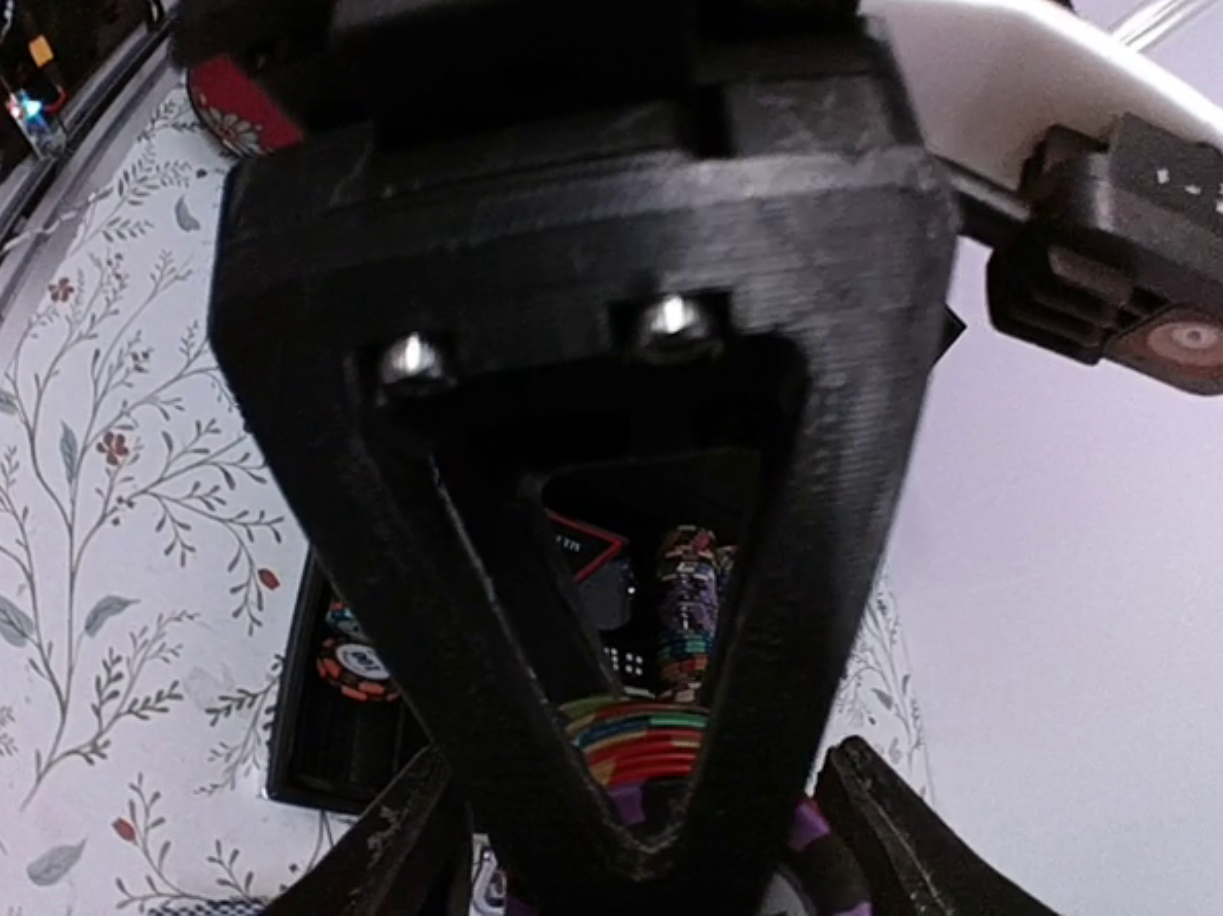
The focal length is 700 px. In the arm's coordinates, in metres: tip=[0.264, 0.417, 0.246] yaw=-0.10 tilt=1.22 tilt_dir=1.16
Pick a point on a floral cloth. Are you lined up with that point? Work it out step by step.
Floral cloth: pixel (138, 546)
Spot straight below the gripper: (285, 817)
Error right in the picture ≈ -0.090 m
Error up in the picture ≈ 0.096 m
Picture right, in the arm's axes = (cos(yaw), sin(yaw)) = (cos(-0.10), sin(-0.10)) = (0.995, -0.100)
Picture up, in the arm's axes = (-sin(yaw), cos(yaw)) = (0.100, 0.995)
Move = error right × picture right + error up × picture up = -0.090 × (0.995, -0.100) + 0.096 × (0.100, 0.995) = (-0.080, 0.105) m
Goal = tip + move = (0.264, 0.417) + (-0.080, 0.105) = (0.184, 0.522) m
Length of the move = √((-0.080)² + 0.105²) = 0.132 m
Lined up (within 0.02 m)? 0.132 ≥ 0.02, so no
